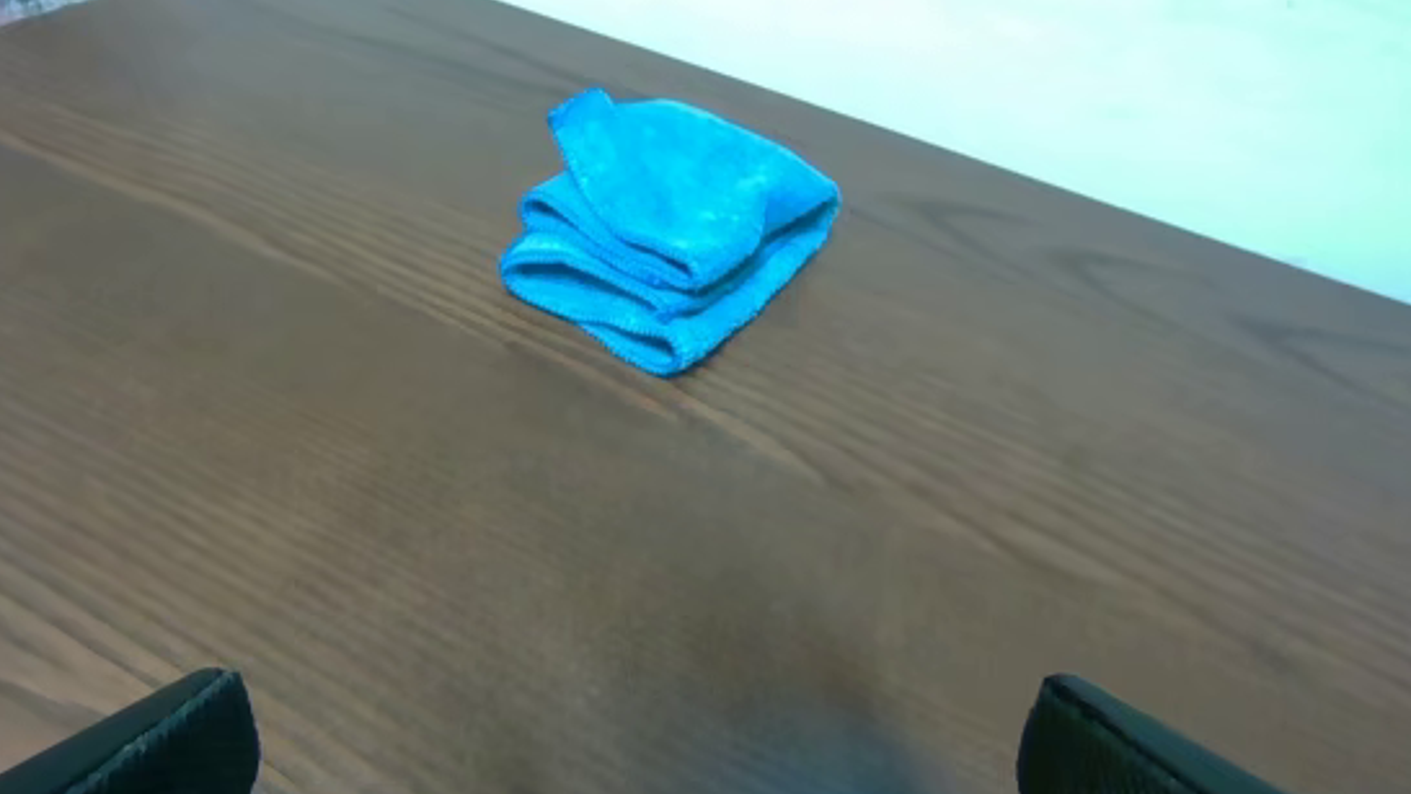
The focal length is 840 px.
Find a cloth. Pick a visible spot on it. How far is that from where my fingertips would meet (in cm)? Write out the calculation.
Where the fingertips would meet: at (623, 717), depth ≈ 9.5 cm
Cloth: at (680, 221), depth ≈ 36.4 cm
Forward = object depth - fingertip depth = 36.4 - 9.5 = 26.9 cm
Right of the fingertips ≈ 2.2 cm
Down from the fingertips ≈ -12.0 cm
Straight-line distance = √(forward² + right² + down²) = √(26.9² + 2.2² + (-12.0)²) = 29.5 cm
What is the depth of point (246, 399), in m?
0.304
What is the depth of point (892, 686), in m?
0.263
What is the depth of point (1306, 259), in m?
0.542
